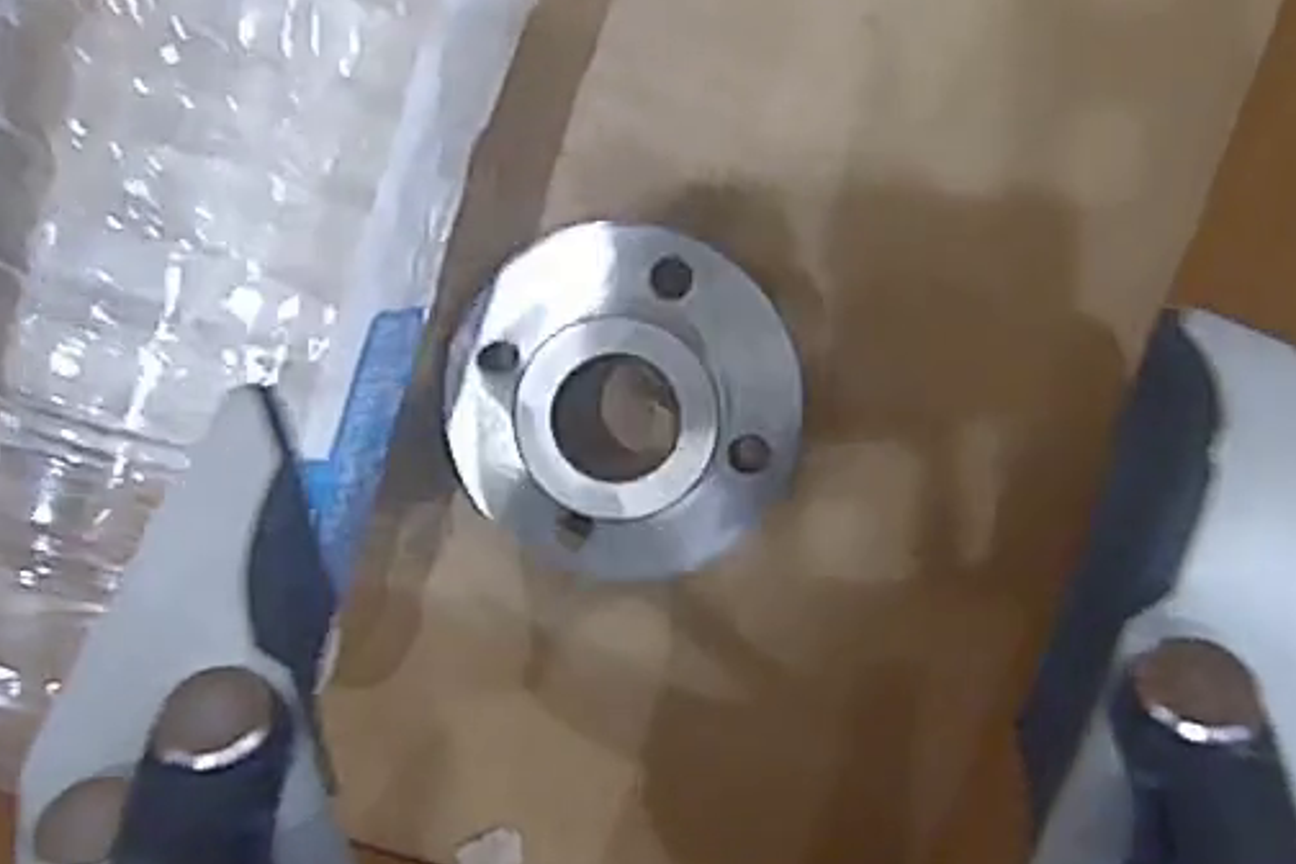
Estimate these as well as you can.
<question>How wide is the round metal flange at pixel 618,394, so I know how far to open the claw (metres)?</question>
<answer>Approximately 0.057 metres</answer>
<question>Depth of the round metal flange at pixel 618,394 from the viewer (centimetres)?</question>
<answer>Approximately 20.3 centimetres</answer>
